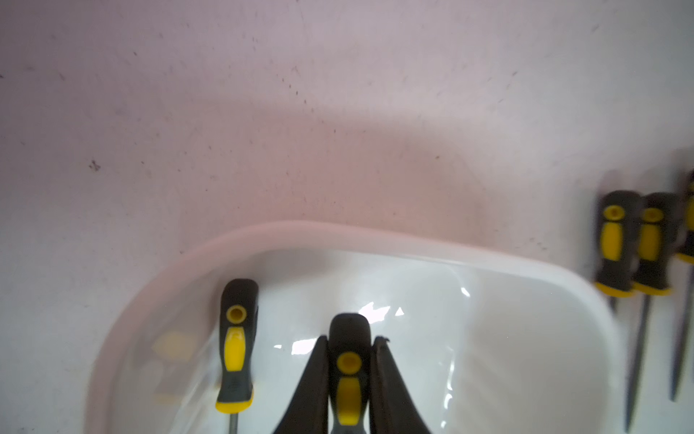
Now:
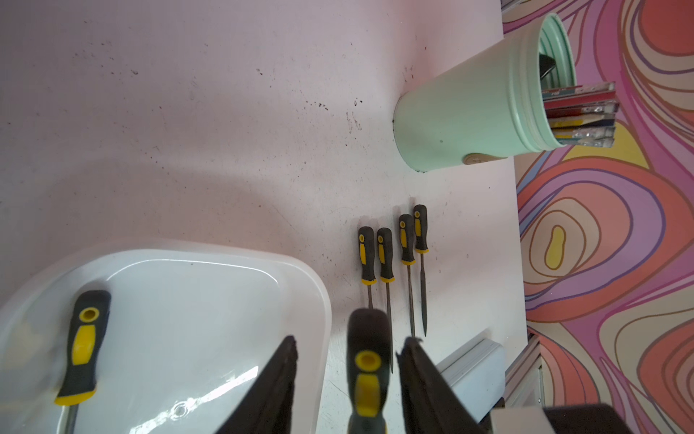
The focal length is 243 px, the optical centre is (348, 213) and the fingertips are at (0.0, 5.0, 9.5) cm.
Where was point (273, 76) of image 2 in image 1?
out of view
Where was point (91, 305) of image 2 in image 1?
[238, 303]
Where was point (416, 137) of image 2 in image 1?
out of view
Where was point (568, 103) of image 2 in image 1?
out of view
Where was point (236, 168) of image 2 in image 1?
[405, 93]
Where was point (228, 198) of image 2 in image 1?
[392, 146]
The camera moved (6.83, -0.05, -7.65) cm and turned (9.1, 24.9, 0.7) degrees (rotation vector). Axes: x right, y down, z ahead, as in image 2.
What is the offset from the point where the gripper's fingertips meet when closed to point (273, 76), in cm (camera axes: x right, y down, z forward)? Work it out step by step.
Match in image 1: out of view, so can't triangulate
Depth ≈ 23.0 cm
Right of the camera ≈ -7.1 cm
Down from the camera ≈ -12.2 cm
Offset = (right, down, depth) - fingertips = (-7.1, -12.2, 23.0) - (0.0, 5.0, 9.5) = (-7.1, -17.2, 13.5) cm
Would the fingertips close on that exact spot? no
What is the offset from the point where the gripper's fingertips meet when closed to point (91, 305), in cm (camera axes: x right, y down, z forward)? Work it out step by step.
Match in image 1: (238, 303)
Lens distortion: small
With the camera's turn undone = (238, 303) rotated by (-9.1, -24.9, -0.7) degrees = (44, 405)
Disparity in y = 405 - 305 = 100 px
Pixels from centre = 405 - 213 = 192 px
Depth = (focal length × move down - pixels from centre × move ahead) / disparity = (243 × (-0.05) - 192 × (-7.65)) / 100 = (-12.15 - (-1468.8)) / 100 = 1456.65 / 100 = 14.6 cm
Right of the camera ≈ -15.5 cm
Down from the camera ≈ 5.2 cm
Offset = (right, down, depth) - fingertips = (-15.5, 5.2, 14.6) - (0.0, 5.0, 9.5) = (-15.5, 0.2, 5.1) cm
Would the fingertips close on that exact spot? no
